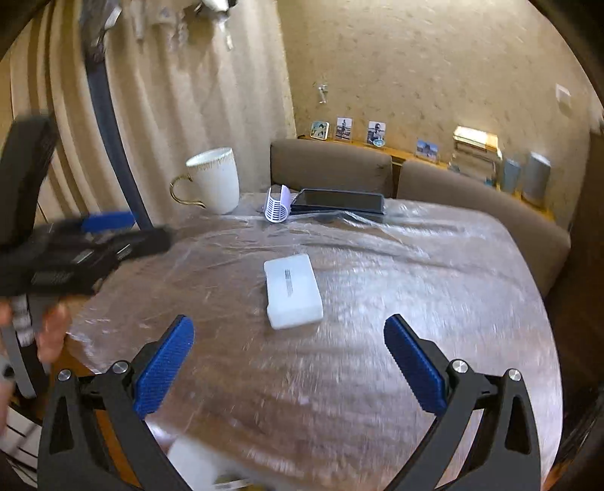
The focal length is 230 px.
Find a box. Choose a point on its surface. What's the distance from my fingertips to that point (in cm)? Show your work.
Where the fingertips would meet: at (292, 317), depth: about 12.9 cm
Box: at (293, 289), depth: about 24.3 cm
Ahead = object depth - fingertip depth = 24.3 - 12.9 = 11.4 cm
Right of the fingertips: about 0.2 cm
Down from the fingertips: about 0.1 cm
Distance = sqrt(ahead^2 + right^2 + down^2) = sqrt(11.4^2 + 0.2^2 + 0.1^2) = 11.4 cm
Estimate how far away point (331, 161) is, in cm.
127.3
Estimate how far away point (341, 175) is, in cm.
126.0
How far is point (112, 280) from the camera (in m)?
0.340
